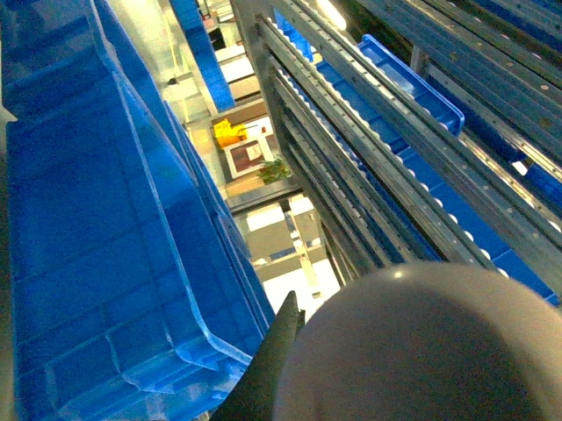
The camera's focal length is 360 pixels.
In this photo, of the spot at pixel column 261, row 31 and the spot at pixel column 518, row 234, the more distant one is the spot at pixel column 261, row 31.
The distance between the lens and the spot at pixel column 329, row 226 is 123.9 centimeters.
Along the optical axis, the spot at pixel column 36, row 309 is offset behind the spot at pixel column 407, row 322 by 24.5 centimeters.
Depth-wise, of the spot at pixel column 322, row 163 and the spot at pixel column 426, row 288, the nearer is the spot at pixel column 426, row 288.
